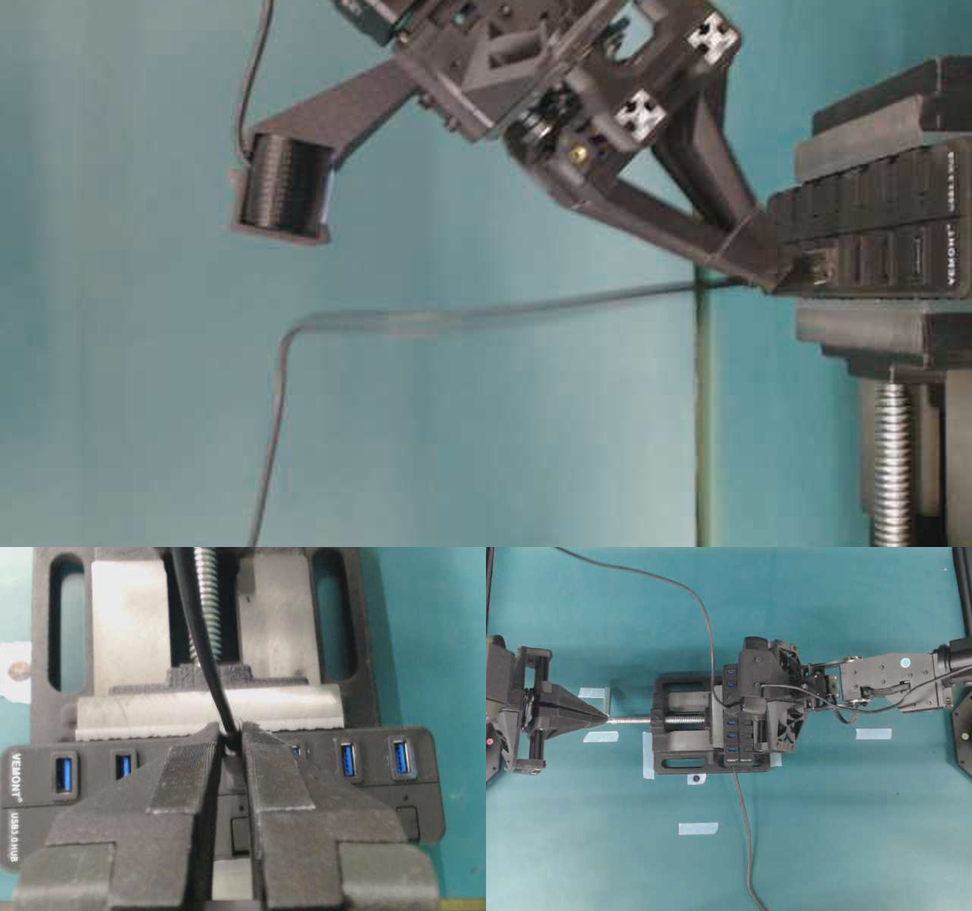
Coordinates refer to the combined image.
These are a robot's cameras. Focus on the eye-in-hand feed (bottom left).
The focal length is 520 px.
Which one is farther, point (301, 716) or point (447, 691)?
point (447, 691)

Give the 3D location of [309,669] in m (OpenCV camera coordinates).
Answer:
(0.030, -0.027, 0.231)

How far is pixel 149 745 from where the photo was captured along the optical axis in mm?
192

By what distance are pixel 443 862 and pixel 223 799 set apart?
0.12 m

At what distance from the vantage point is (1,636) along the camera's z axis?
25.3 centimetres

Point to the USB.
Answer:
[232, 738]

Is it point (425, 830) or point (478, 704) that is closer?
point (425, 830)

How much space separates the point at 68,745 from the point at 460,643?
20.1cm

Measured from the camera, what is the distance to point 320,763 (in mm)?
197

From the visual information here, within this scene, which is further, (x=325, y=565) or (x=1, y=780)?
(x=325, y=565)

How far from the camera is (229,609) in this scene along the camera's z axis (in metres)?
0.25

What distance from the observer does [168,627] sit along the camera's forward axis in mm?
230

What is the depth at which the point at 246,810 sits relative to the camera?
19.0cm

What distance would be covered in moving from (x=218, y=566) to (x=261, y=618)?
1.65 inches

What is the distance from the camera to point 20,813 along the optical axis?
18.2 centimetres

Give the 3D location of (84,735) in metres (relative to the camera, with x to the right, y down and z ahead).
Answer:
(-0.059, 0.002, 0.192)

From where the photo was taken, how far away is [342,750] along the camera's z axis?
7.88 inches
